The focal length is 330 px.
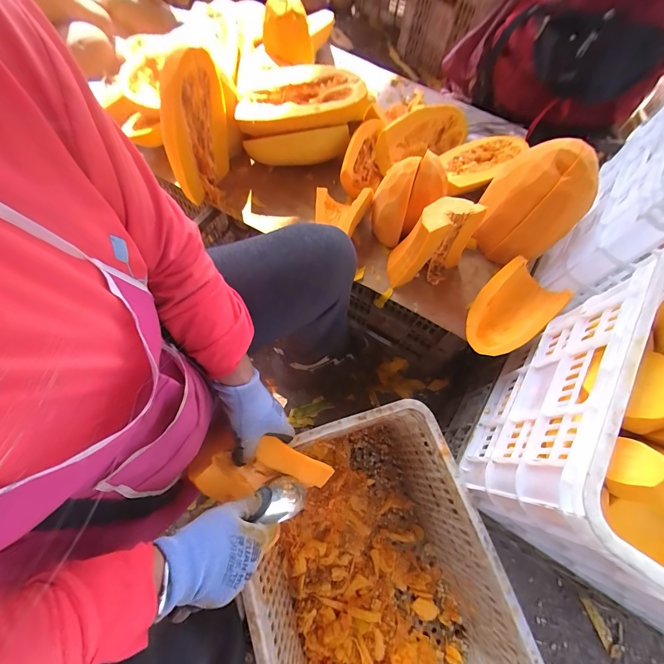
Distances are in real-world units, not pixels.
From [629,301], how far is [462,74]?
938 millimetres

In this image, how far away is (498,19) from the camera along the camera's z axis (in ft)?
3.168

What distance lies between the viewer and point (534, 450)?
407 mm

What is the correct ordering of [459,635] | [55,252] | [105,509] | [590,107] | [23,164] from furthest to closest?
[590,107] → [459,635] → [105,509] → [55,252] → [23,164]

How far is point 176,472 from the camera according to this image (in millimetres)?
393

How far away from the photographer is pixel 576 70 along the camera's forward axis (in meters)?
0.741

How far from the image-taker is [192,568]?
33.4 cm

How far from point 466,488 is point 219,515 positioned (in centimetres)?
37.2

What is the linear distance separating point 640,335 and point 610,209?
31.0cm

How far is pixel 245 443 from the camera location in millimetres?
429

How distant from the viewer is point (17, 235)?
0.191 metres

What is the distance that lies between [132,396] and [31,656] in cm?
19.5

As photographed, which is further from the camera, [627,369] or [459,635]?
[459,635]

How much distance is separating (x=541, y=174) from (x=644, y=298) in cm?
27.7

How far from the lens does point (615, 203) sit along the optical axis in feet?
1.720

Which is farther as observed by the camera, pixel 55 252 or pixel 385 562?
pixel 385 562

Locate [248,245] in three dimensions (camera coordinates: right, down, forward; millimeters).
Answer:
(-115, -119, 457)

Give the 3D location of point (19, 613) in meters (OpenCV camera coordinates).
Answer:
(-0.237, 0.214, 0.250)

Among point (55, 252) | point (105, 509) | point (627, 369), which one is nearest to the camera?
point (55, 252)

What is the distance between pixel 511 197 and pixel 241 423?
0.558 metres

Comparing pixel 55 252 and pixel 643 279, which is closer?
pixel 55 252

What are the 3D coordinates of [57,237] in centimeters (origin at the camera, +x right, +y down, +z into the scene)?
(-17.7, -6.1, 21.3)

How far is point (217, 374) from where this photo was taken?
0.414 meters
